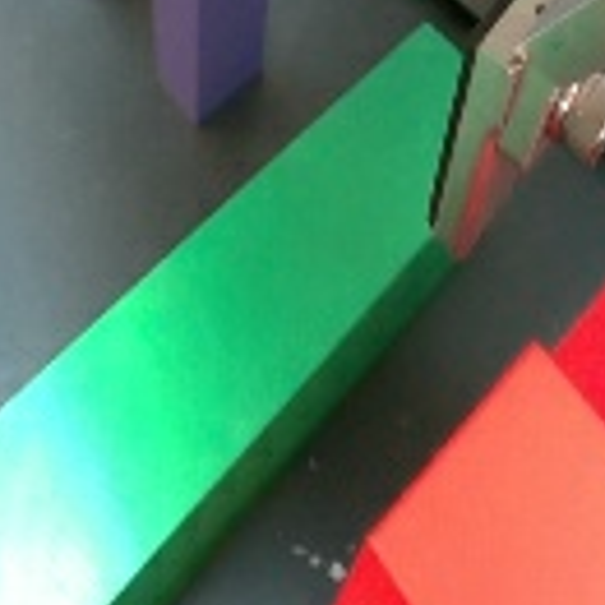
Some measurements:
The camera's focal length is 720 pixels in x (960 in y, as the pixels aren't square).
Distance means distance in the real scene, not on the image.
point-to-point distance the spot at 307,265–the spot at 413,588: 9.4 cm
closest to lens, the spot at 6,108 or the spot at 482,496: the spot at 482,496
measured distance the spot at 477,468 to the spot at 187,556: 9.1 cm
straight-line distance the spot at 71,574 to the spot at 482,496: 8.4 cm
the spot at 477,468 depth: 8.5 cm
larger camera distance the spot at 71,574 or the spot at 307,265: the spot at 307,265
camera range to the spot at 187,556: 16.0 cm
estimated depth of the spot at 413,588: 7.9 cm
